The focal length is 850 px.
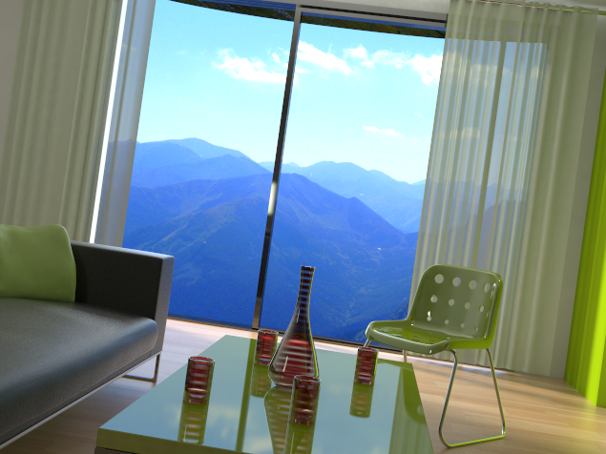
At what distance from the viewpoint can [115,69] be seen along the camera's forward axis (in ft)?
20.3

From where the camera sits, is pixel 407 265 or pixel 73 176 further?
pixel 407 265

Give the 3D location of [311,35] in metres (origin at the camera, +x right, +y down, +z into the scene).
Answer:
(0.13, -2.81, 12.36)

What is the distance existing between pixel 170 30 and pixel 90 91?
20.2ft

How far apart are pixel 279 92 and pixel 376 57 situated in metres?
1.51

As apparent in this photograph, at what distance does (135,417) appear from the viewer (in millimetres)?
2138

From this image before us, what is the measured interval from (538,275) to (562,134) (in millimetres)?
993

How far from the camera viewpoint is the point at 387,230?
12298mm

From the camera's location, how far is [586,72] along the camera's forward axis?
5.87 m

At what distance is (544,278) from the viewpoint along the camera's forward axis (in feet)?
19.4

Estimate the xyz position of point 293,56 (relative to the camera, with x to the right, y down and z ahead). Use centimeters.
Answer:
(-7, -126, 623)

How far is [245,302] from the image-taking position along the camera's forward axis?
12.4 meters

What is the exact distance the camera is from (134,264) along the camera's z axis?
3.93 metres

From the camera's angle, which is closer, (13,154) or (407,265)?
(13,154)

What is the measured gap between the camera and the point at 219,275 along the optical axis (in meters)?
12.4

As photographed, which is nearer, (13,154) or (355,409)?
(355,409)

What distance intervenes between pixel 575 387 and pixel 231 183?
747cm

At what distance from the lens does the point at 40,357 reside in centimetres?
266

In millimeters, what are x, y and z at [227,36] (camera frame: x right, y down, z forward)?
(-1102, -2784, 12281)

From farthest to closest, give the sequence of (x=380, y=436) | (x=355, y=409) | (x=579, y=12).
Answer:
1. (x=579, y=12)
2. (x=355, y=409)
3. (x=380, y=436)

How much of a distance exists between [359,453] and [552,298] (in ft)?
13.6

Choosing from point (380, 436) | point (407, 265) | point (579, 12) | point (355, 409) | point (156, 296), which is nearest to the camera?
point (380, 436)

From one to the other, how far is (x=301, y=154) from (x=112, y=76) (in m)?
6.37
